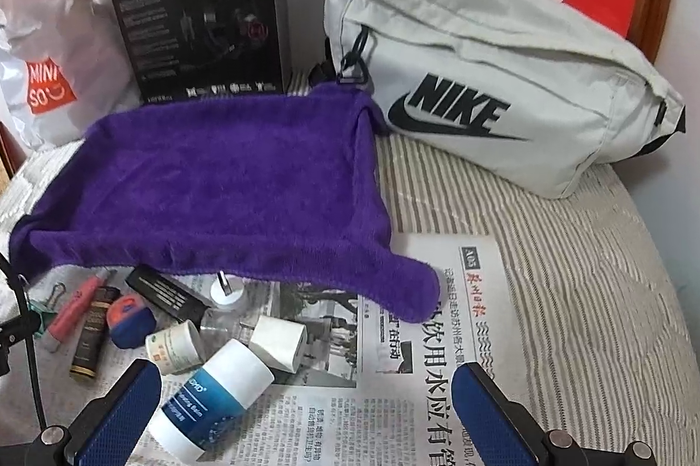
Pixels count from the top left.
closer one? the bottle seen at 216,397 / the grey Nike bag seen at 493,81
Tell me briefly.
The closer one is the bottle.
How much is the width of the white plug seen at 279,340? Tell me briefly.
Somewhere near 3.2 cm.
How far off is the white plug seen at 279,340 from whoever took this picture? Tell me briefly.
19.6 cm.
